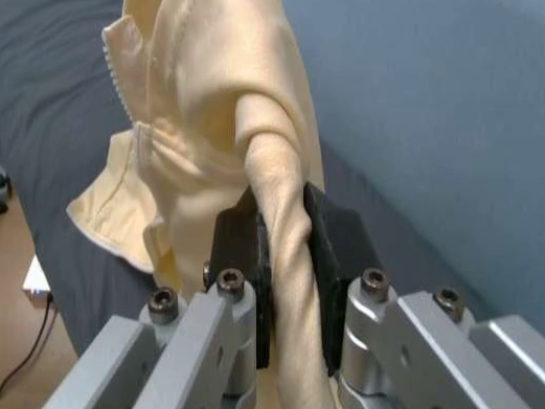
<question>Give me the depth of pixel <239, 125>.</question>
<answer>134 mm or so.</answer>
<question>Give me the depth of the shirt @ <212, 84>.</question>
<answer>140 mm or so.</answer>
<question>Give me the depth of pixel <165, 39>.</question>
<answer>154 mm or so.</answer>
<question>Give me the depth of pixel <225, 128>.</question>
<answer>149 mm or so.</answer>
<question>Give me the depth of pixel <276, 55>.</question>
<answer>137 mm or so.</answer>
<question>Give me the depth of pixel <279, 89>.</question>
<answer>133 mm or so.</answer>
